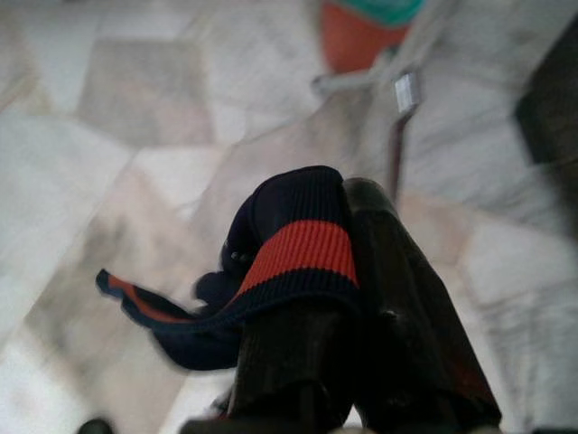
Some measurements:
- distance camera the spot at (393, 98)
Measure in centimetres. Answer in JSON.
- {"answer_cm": 40.8}
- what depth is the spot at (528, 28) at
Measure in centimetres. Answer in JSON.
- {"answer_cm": 83.2}
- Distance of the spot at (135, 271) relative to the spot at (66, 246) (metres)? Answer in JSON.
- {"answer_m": 0.142}
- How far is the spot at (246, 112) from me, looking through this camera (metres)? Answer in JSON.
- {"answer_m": 0.765}
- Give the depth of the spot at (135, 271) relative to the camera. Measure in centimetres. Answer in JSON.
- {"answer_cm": 67.2}
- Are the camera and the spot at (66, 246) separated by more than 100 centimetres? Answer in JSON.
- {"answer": false}
